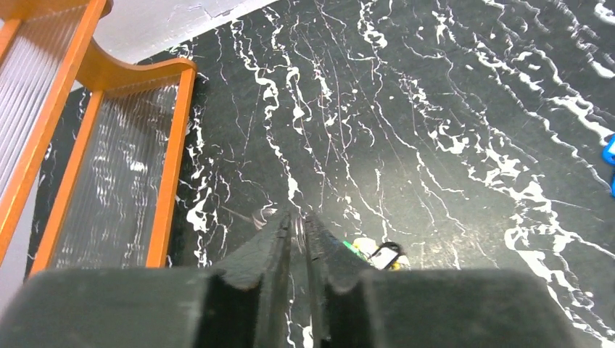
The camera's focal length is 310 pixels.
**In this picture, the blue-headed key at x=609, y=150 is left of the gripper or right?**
Going by the photo, right.

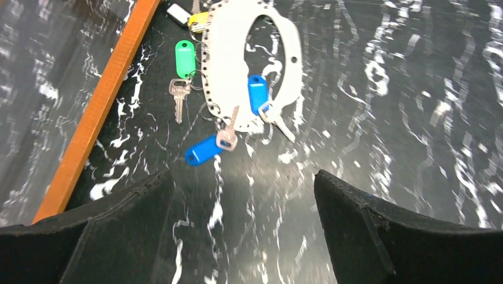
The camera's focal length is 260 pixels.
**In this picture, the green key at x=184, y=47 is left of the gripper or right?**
Going by the photo, left.

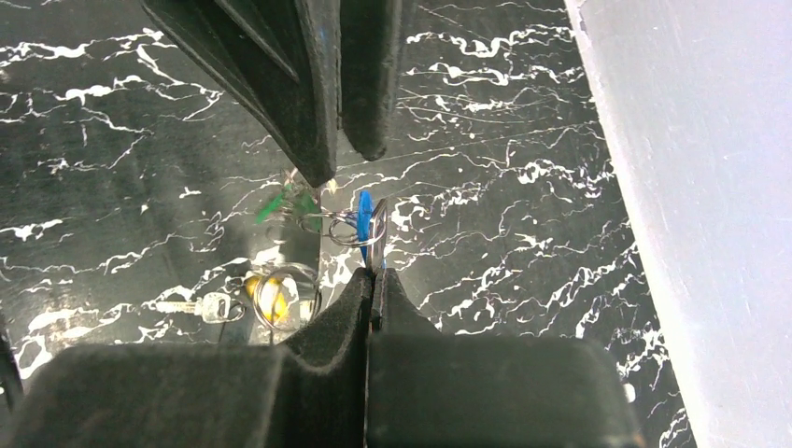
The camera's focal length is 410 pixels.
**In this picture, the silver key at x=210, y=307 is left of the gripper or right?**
Going by the photo, left.

